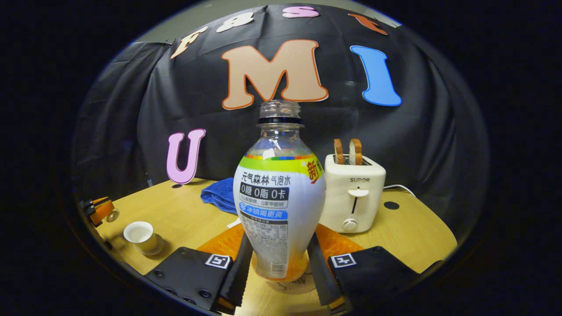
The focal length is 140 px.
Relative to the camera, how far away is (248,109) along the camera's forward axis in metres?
0.50

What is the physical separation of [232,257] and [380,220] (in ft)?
1.26

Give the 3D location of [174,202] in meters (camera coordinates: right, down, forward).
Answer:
(-0.416, 0.180, 0.408)

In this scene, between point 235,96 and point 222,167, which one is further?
point 222,167

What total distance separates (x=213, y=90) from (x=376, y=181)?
682 millimetres

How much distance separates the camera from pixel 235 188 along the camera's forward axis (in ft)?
0.26

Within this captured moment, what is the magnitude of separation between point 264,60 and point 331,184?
1.729 ft

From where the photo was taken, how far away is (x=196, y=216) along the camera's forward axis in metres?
0.34

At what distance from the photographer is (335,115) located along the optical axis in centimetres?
45.1

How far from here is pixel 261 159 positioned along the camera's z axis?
0.253ft

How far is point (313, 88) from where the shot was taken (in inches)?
16.69

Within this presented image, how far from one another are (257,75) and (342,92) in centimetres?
31.4

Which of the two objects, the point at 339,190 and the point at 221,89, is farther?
the point at 221,89

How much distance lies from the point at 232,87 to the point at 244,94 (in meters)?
0.07

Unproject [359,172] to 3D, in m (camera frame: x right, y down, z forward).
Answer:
(0.138, 0.023, 0.223)

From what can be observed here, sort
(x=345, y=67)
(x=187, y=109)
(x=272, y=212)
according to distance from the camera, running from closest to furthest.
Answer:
(x=272, y=212) < (x=345, y=67) < (x=187, y=109)

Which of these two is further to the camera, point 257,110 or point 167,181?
point 167,181

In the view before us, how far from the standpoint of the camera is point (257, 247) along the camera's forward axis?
8.6 centimetres

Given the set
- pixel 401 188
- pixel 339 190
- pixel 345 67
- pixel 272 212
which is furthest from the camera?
pixel 401 188

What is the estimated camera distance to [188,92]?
0.53 m

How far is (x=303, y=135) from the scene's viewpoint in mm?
502

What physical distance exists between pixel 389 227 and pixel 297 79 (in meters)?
0.59

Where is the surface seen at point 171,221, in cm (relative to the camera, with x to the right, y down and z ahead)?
(-33.1, 20.5, 28.7)
